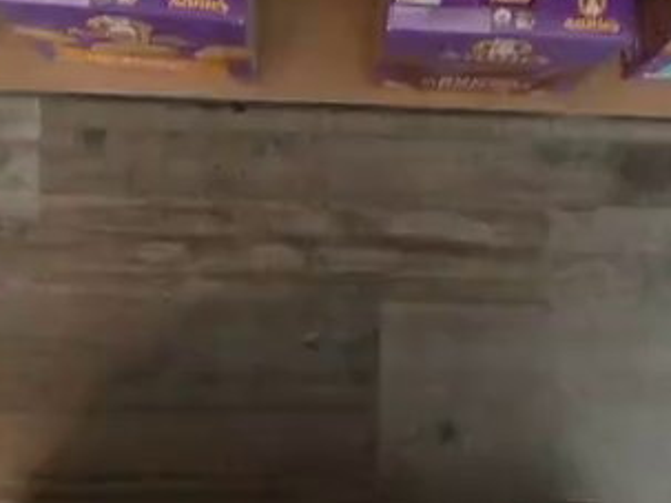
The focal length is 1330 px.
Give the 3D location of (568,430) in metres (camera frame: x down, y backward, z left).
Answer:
(0.136, -1.000, -0.176)

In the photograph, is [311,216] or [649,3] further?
[311,216]

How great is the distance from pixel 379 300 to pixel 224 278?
4.57 inches

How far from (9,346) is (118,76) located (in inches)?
8.53

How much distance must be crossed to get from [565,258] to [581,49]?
26.9 centimetres

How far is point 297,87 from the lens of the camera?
3.053 ft

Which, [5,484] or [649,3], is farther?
[5,484]

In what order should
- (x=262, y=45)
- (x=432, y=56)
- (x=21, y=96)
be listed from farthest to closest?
(x=21, y=96) → (x=262, y=45) → (x=432, y=56)

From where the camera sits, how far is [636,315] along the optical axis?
3.295ft

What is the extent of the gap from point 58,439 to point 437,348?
0.929 ft

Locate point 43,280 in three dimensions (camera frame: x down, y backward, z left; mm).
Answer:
(21, -996, 212)

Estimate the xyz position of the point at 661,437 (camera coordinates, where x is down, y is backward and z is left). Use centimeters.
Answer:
(14.2, -100.1, -24.7)

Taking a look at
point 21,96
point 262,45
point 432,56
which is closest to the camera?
point 432,56

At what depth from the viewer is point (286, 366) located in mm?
997

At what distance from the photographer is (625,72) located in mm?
936

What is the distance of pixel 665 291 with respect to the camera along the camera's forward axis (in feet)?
3.298

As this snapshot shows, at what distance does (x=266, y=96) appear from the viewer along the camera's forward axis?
931mm

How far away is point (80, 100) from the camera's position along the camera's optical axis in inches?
39.40

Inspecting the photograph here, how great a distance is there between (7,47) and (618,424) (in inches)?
20.40

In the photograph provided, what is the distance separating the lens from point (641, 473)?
3.280ft

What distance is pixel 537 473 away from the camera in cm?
99.8

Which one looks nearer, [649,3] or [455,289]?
[649,3]

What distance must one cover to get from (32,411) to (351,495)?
0.785ft
